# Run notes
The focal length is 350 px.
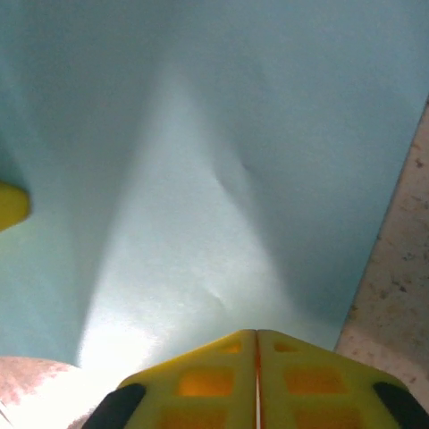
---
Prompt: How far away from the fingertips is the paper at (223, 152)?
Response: 58 millimeters

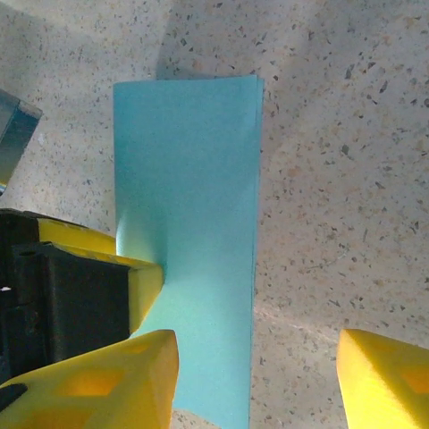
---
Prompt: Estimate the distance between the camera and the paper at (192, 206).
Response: 195 millimeters

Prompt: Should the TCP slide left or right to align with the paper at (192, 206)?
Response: left

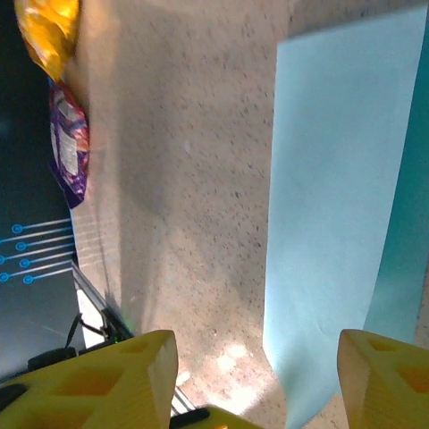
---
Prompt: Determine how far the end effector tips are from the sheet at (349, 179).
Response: 109 millimeters

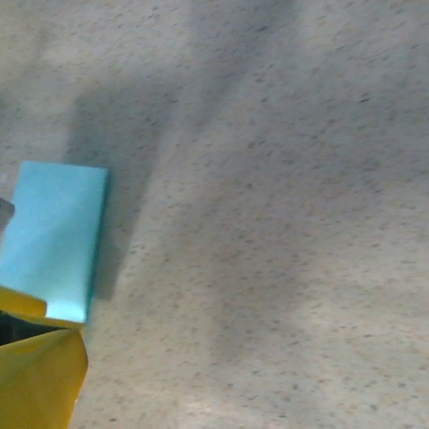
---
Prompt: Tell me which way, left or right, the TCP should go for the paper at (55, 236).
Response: left

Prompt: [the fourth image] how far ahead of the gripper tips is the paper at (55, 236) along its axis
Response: 195 millimeters

